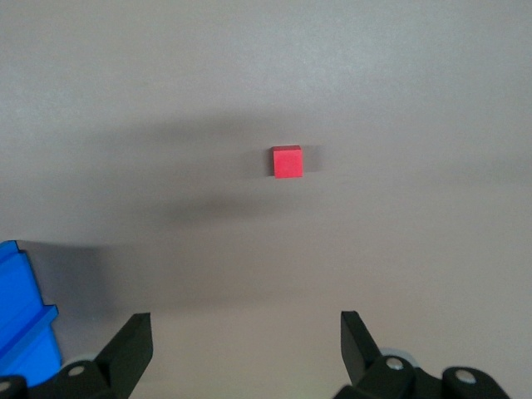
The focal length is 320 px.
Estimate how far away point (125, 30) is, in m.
0.38
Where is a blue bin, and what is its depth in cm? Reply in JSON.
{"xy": [30, 355], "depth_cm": 46.5}
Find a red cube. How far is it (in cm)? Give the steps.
Location: (288, 155)
Edges: (287, 146), (288, 177)
Span in pixels = sqrt((288 - 287)^2 + (177 - 146)^2) = 31 px
Actual span: about 3.8 cm
Depth = focal length * actual span / span in pixels = 320 * 3.8 / 31 = 39.2 cm
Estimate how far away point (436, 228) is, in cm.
46.5
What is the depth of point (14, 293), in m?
0.45
